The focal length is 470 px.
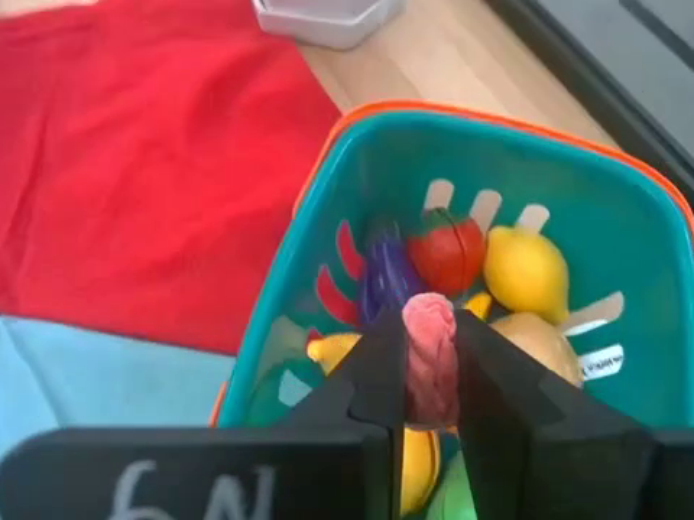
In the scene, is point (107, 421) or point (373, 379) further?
point (107, 421)

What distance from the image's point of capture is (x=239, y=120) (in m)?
0.32

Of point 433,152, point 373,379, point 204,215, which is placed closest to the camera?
point 373,379

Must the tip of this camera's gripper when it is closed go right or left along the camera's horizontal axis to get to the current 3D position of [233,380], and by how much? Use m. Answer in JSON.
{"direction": "left", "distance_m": 0.058}

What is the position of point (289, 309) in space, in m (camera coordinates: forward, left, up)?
(0.192, 0.022, -0.020)

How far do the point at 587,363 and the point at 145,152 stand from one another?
294 mm

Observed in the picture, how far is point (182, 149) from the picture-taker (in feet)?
1.03

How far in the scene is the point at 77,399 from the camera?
0.847ft

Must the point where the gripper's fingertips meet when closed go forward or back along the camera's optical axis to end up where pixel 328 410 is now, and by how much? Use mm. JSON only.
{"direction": "back", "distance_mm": 46}

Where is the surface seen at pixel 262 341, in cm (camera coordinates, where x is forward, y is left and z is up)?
(17.1, 3.0, -2.9)

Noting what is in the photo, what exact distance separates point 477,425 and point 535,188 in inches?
7.29

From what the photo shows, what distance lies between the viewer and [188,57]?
0.34 m

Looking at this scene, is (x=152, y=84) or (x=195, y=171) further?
(x=152, y=84)

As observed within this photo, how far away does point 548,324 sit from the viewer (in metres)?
0.25

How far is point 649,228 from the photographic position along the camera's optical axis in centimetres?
19.7

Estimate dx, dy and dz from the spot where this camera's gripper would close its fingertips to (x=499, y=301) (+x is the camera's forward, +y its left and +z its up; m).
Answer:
(0.150, -0.067, -0.005)

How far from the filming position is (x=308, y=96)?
0.32 m

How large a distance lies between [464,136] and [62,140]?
262 mm

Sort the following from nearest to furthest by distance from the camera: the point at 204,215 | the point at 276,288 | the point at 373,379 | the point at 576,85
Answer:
the point at 373,379, the point at 276,288, the point at 204,215, the point at 576,85

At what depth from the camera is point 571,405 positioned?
6.1 centimetres

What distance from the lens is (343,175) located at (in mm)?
211

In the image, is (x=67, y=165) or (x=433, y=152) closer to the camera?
(x=433, y=152)

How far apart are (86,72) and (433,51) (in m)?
0.25

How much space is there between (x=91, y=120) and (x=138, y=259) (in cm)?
11.1

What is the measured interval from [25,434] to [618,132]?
1.336 feet

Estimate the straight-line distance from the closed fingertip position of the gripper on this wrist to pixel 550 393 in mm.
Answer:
45

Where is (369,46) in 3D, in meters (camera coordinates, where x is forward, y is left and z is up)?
(0.357, -0.018, 0.164)
